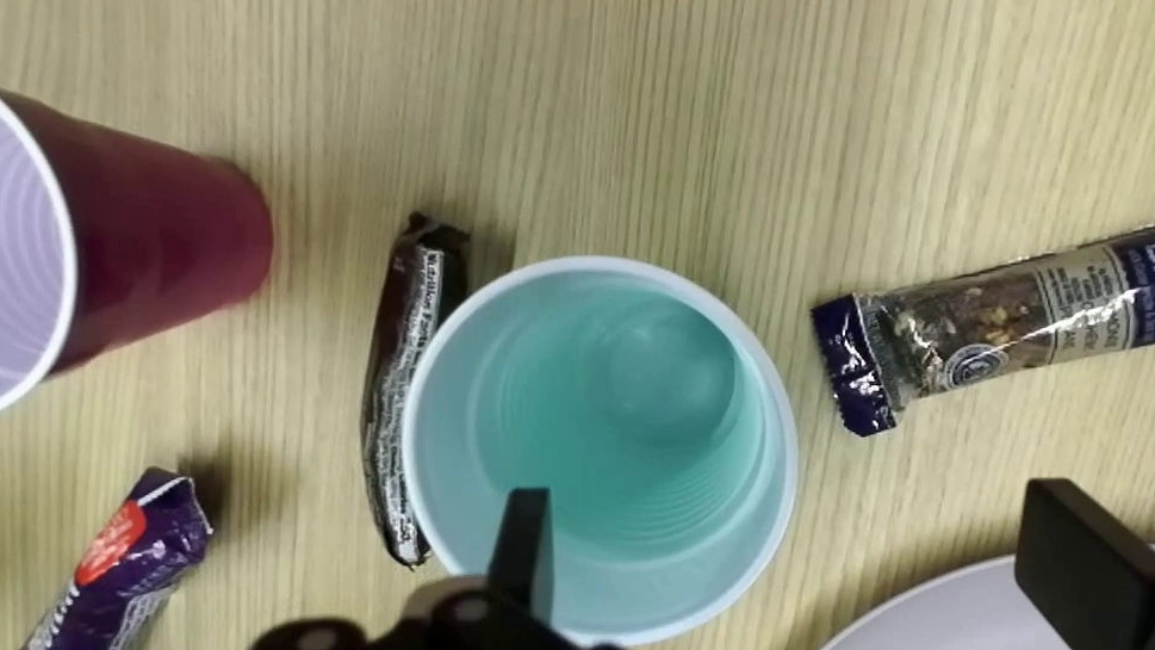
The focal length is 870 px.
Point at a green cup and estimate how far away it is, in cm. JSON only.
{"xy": [596, 391], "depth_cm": 31.6}
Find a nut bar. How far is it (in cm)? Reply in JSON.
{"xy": [146, 550], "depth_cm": 33.1}
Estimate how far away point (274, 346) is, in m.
0.340
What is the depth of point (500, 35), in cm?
30.3
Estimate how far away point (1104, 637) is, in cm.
13.3
